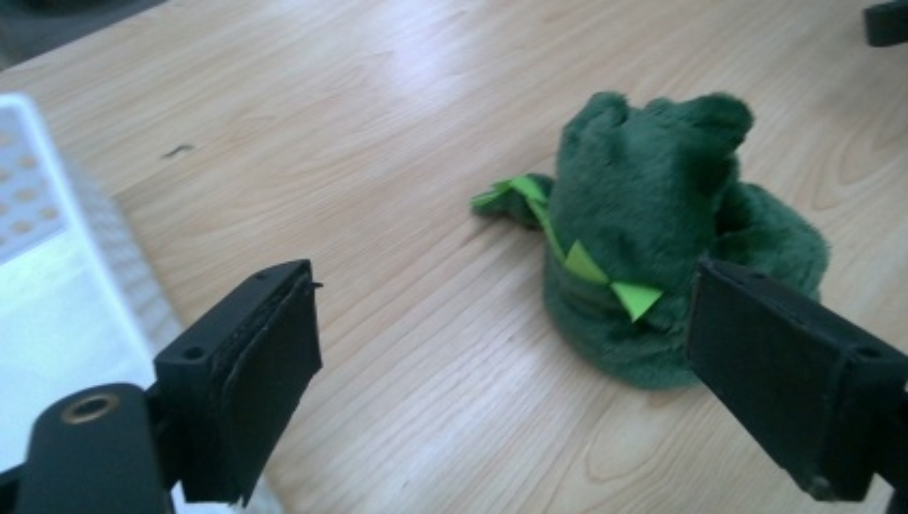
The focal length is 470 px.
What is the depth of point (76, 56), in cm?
35.5
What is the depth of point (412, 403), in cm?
21.2
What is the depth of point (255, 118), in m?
0.311
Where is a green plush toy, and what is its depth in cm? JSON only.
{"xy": [647, 206], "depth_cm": 15.6}
